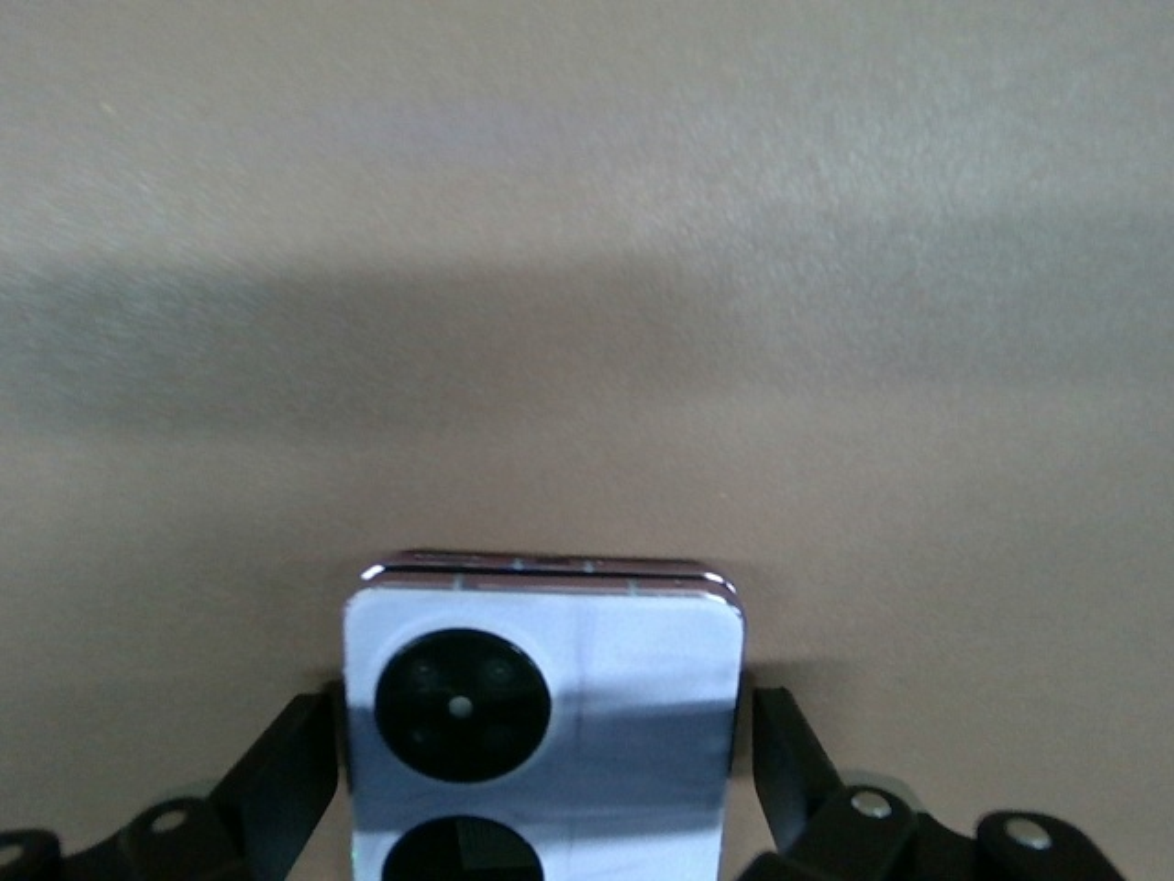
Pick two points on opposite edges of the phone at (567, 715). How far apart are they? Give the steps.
Physical span ≈ 7.2 cm
Endpoints: (349, 715), (734, 715)
Span in the image = 734 − 349 = 385 px
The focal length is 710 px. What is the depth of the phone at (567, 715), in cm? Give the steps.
Distance = focal length × physical span ÷ span in the image = 710 × 7.2 ÷ 385 = 13.3 cm
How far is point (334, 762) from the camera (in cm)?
14.9
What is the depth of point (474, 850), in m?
0.136
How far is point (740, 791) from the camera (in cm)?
15.4
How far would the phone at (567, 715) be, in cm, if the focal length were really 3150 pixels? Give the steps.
Distance = focal length × physical span ÷ span in the image = 3150 × 7.2 ÷ 385 = 58.9 cm
